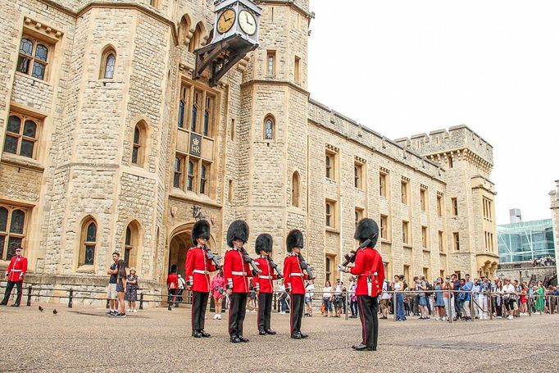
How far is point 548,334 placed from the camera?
9.56 metres

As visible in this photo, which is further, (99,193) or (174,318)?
(99,193)

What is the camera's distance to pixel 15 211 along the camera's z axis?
15156 millimetres

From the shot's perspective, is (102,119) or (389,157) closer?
(102,119)

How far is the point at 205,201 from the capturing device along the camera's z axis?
19344mm

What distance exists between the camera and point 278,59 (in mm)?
21641

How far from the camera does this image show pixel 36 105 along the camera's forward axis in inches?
622

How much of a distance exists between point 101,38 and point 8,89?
10.4ft

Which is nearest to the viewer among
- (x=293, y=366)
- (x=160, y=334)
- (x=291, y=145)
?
(x=293, y=366)

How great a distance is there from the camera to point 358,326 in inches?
481

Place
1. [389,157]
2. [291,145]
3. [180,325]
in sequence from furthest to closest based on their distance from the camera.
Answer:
1. [389,157]
2. [291,145]
3. [180,325]

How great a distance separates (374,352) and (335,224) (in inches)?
767

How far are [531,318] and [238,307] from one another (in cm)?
1336

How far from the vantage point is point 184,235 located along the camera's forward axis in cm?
1947

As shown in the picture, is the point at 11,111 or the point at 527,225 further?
the point at 527,225

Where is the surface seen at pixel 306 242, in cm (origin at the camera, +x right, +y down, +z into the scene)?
(117, 244, 2267)

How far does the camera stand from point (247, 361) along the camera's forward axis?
5.30 meters

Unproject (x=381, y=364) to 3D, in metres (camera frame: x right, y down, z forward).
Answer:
(1.04, 1.82, 5.29)

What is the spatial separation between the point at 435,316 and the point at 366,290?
40.0 feet

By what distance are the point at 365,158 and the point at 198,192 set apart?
12151 millimetres

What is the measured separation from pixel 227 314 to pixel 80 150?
6.55 meters

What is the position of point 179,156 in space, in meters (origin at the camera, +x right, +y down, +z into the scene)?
(-3.68, -1.09, 19.12)

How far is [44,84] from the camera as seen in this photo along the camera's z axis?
16.1 m
